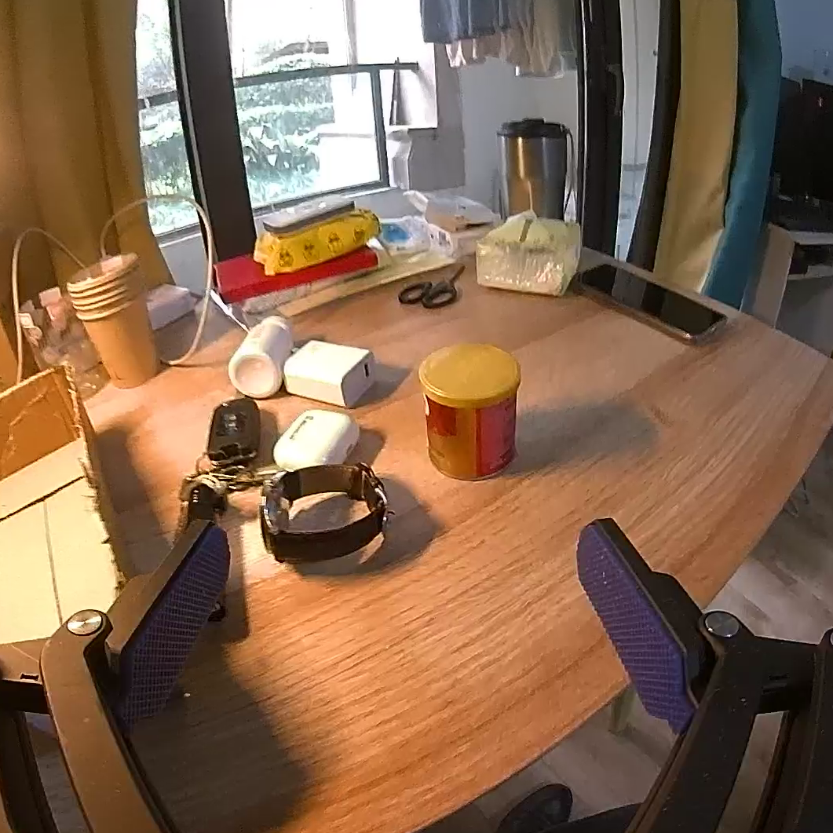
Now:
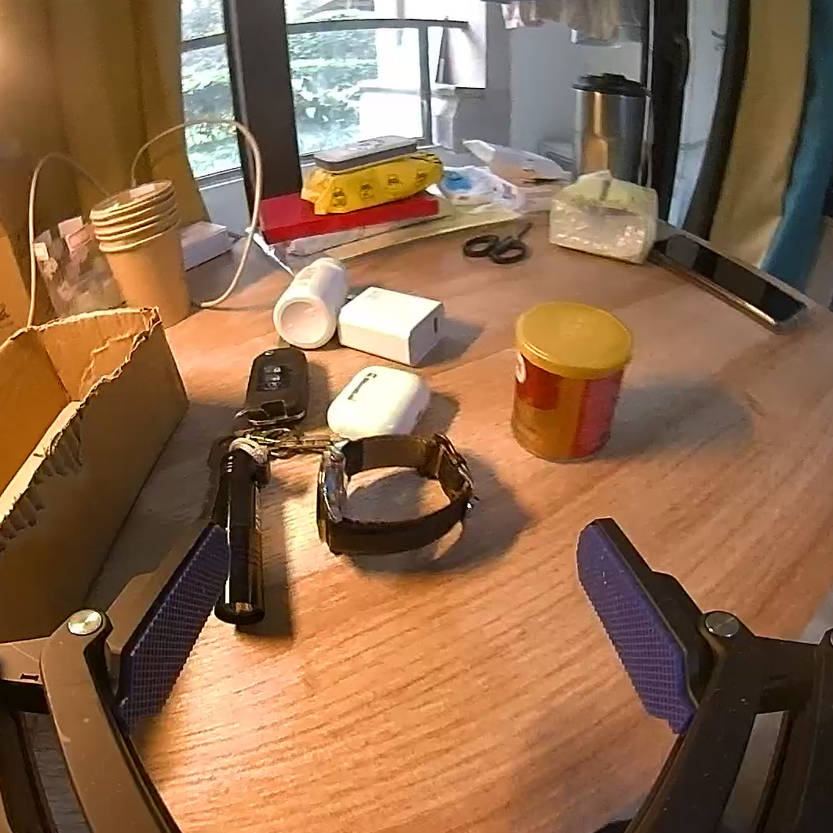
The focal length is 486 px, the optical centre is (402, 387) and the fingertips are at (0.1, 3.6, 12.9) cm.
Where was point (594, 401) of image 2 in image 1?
[488, 426]
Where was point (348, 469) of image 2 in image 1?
[287, 494]
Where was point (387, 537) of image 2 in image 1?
[319, 547]
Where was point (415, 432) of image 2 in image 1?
[345, 462]
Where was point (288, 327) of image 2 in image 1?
[242, 380]
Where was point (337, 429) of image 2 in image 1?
[282, 463]
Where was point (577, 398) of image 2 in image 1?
[473, 425]
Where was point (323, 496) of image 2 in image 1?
[265, 516]
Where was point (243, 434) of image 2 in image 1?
[206, 472]
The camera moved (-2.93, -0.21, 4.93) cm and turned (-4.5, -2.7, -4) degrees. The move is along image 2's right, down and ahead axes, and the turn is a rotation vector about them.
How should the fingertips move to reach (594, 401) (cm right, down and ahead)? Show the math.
Same point in image 1: (488, 426)
Lens distortion: too large to triangulate
Estimated depth: about 20.8 cm
Right of the camera: about 8.7 cm
Down from the camera: about 0.6 cm
From the fingertips = (right, down, depth) - fingertips = (8.7, 0.6, 20.8) - (0.1, 3.6, 12.9) = (8.6, -3.0, 7.9) cm
Between the fingers? no
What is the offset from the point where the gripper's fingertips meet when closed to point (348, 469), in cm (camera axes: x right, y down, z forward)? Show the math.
Same point in image 1: (287, 494)
Lens distortion: too large to triangulate
Estimated depth: about 21.7 cm
Right of the camera = (x - centre x) * depth / focal length = (348 - 402) * 21.7 / 486 = -2.4 cm
Down from the camera = (y - centre y) * depth / focal length = (469 - 387) * 21.7 / 486 = 3.7 cm
From the fingertips = (right, down, depth) - fingertips = (-2.4, 3.7, 21.7) - (0.1, 3.6, 12.9) = (-2.5, 0.1, 8.8) cm
Between the fingers? no
